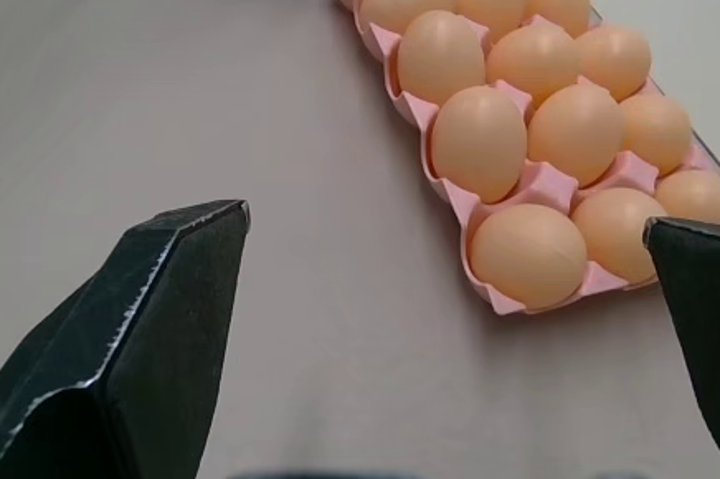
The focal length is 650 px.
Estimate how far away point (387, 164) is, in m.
0.29
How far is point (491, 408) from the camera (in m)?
0.22
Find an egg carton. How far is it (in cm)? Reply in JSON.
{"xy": [545, 185], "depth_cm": 26.1}
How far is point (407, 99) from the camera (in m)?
0.28
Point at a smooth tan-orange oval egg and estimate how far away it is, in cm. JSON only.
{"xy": [527, 248], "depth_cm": 22.9}
